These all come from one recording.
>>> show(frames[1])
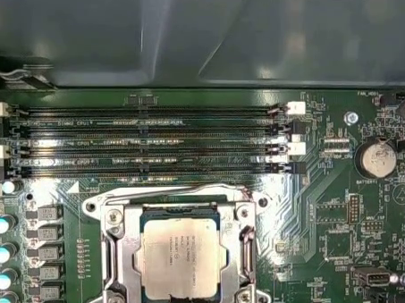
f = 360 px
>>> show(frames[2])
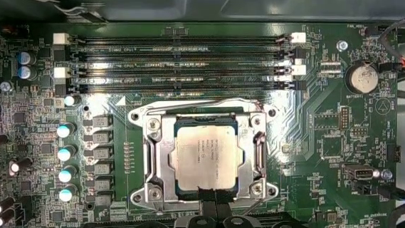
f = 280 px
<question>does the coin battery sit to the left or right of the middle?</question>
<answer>Right.</answer>
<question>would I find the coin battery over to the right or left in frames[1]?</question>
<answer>Right.</answer>
